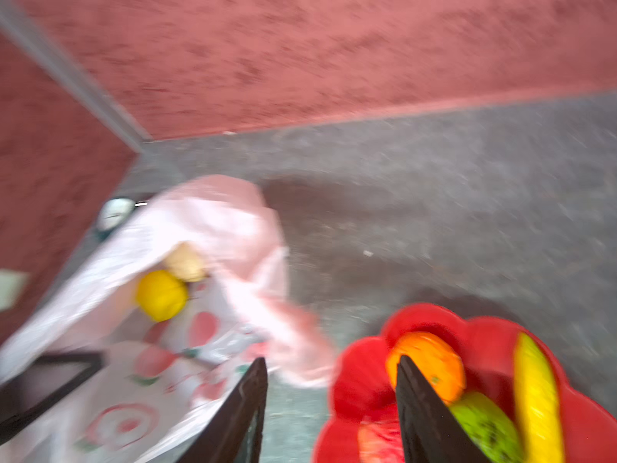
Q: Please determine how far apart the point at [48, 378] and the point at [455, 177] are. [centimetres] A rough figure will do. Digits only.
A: 53
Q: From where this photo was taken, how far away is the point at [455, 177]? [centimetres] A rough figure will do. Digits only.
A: 39
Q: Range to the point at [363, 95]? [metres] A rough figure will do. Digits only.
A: 0.51
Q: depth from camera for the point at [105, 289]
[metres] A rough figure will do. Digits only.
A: 0.25
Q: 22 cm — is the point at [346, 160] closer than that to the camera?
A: No
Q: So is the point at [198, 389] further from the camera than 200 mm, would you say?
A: Yes
